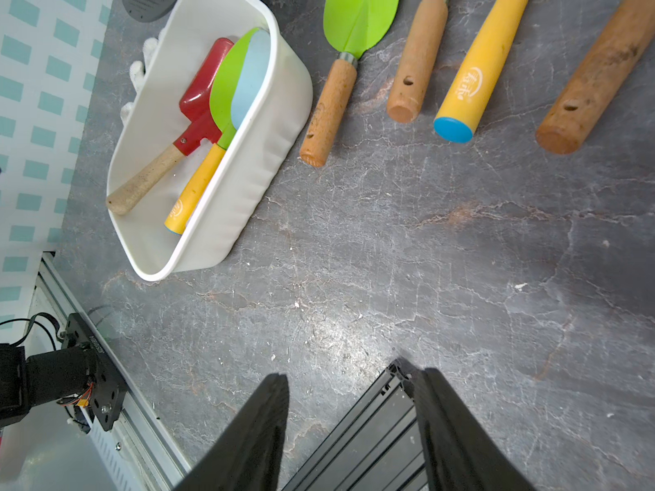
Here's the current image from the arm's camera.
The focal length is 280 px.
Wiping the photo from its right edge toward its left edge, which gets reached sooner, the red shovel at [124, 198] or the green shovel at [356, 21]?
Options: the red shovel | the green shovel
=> the green shovel
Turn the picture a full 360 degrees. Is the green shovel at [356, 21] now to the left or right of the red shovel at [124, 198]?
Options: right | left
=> right
